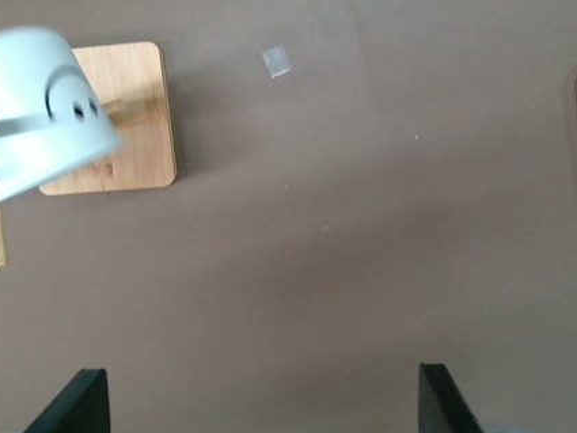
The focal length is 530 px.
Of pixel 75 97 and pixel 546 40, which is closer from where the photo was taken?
pixel 75 97

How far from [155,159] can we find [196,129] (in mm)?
57

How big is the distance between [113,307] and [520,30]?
22.01 inches

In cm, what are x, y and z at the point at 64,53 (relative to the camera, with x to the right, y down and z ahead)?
(-14.6, -10.6, 33.8)

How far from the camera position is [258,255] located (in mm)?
616

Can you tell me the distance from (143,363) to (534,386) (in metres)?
0.471

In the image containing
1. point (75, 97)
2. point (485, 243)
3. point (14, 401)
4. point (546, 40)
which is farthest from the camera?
point (14, 401)

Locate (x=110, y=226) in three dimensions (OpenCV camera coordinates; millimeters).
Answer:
(-207, 10, 620)

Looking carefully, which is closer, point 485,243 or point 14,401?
point 485,243

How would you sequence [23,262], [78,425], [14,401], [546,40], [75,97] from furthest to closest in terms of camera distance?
[14,401], [23,262], [546,40], [75,97], [78,425]

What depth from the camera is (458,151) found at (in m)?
0.572

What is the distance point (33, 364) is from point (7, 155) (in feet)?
1.457

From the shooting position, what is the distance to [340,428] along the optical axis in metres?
0.661

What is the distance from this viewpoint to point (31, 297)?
0.648 meters

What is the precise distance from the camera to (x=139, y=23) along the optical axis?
22.15 inches

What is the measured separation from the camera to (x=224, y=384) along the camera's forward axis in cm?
65.8

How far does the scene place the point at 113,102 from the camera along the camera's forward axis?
576 millimetres

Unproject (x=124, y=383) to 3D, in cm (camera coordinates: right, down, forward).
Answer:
(-20.2, 20.5, 66.6)

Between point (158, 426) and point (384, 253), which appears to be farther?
point (158, 426)

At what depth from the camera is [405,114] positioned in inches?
22.32

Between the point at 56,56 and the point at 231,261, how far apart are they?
0.338m

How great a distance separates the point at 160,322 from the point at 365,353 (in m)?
0.248

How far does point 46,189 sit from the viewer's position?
0.606 meters
